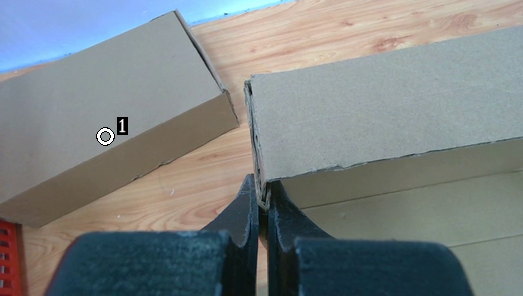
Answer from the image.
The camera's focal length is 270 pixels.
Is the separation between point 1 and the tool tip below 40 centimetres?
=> yes
